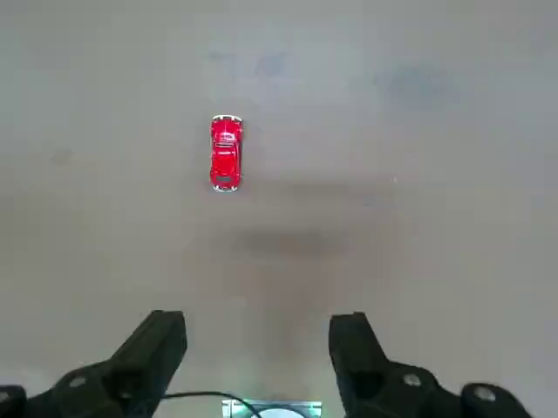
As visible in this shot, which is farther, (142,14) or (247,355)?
(247,355)

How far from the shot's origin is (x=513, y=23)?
481 millimetres

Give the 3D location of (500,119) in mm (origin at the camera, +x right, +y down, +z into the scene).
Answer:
(337, -144, 517)

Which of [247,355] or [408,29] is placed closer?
[408,29]

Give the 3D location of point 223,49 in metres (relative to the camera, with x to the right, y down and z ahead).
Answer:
(-0.085, -0.239, 0.490)

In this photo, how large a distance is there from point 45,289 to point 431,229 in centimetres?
68.1

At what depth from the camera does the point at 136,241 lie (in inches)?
22.47

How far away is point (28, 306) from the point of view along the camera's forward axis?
60.5 cm

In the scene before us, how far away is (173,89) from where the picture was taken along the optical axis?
1.657ft

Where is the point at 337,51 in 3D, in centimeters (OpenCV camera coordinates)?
(8.2, -23.6, 49.1)

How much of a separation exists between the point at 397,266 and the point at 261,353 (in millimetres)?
299

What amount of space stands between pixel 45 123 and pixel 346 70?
46.9 centimetres

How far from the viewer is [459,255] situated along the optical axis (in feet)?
1.895

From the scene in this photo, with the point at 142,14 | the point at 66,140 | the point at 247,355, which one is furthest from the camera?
the point at 247,355

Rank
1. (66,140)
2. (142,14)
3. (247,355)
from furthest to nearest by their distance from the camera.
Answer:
(247,355) → (66,140) → (142,14)

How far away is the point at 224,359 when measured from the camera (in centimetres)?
63.5

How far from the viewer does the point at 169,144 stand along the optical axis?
0.527 meters

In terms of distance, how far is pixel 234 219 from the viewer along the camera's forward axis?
0.560 m

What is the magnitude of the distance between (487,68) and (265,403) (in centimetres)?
70.3

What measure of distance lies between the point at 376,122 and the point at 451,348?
1.460ft

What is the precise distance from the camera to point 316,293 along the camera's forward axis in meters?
0.596

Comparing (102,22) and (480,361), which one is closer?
(102,22)

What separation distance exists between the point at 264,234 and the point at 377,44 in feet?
1.107
